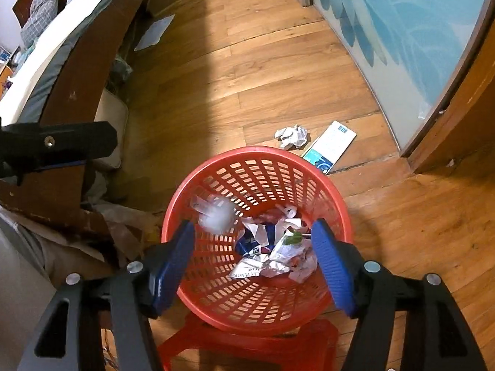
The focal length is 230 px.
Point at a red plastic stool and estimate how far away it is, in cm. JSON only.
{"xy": [292, 341], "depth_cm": 35.3}
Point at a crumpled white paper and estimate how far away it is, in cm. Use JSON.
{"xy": [291, 135], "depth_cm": 57.1}
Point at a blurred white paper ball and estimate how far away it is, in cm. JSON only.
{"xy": [217, 215], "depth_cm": 42.9}
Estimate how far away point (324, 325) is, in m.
0.410
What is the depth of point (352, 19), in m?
0.500
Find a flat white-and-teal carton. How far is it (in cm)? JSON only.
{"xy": [331, 146], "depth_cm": 55.9}
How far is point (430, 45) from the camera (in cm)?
24.7
